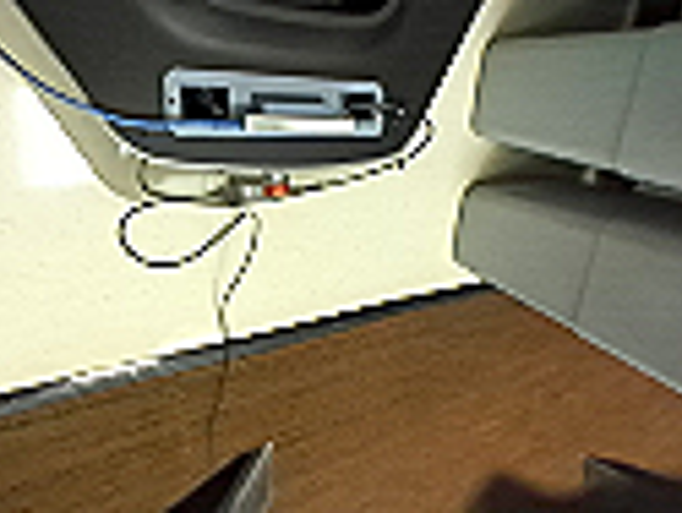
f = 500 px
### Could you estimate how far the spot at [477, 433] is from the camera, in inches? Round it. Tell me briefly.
The depth is 59 inches.

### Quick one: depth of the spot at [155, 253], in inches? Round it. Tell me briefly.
That's 32 inches.

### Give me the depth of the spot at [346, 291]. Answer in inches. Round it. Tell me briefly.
It's roughly 41 inches from the lens.

